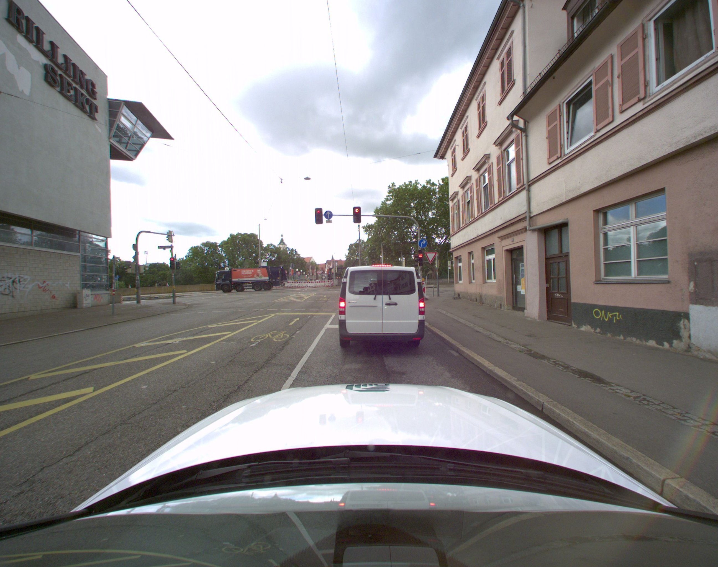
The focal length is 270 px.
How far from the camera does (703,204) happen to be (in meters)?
4.62

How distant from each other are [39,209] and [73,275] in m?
4.74

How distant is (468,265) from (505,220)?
16.9 ft

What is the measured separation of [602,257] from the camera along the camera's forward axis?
683cm

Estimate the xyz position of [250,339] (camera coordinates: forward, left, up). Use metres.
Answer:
(7.06, 2.99, -1.50)

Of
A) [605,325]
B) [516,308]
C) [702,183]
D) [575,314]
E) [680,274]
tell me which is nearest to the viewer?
[702,183]

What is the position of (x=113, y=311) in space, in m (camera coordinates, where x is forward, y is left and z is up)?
(15.01, 13.97, -1.61)

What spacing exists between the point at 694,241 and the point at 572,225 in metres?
2.87

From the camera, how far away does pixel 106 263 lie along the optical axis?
19.2 m

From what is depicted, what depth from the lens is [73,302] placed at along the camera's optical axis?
16.3m

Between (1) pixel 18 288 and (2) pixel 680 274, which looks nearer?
(2) pixel 680 274

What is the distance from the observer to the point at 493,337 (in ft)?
22.8

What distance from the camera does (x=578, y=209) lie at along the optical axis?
730 cm

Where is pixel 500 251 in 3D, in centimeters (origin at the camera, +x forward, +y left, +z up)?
(1173, -597, 131)

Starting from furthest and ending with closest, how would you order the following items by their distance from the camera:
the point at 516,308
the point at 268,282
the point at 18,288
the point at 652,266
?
the point at 268,282, the point at 18,288, the point at 516,308, the point at 652,266

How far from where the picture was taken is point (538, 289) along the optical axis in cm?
904

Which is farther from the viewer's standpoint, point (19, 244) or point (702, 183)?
point (19, 244)

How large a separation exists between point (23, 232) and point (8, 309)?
394 cm

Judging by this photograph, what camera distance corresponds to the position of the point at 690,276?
483 centimetres

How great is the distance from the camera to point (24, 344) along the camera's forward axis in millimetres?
7615

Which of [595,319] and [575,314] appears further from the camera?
[575,314]

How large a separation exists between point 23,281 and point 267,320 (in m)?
13.9

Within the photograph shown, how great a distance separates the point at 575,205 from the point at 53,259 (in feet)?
80.4
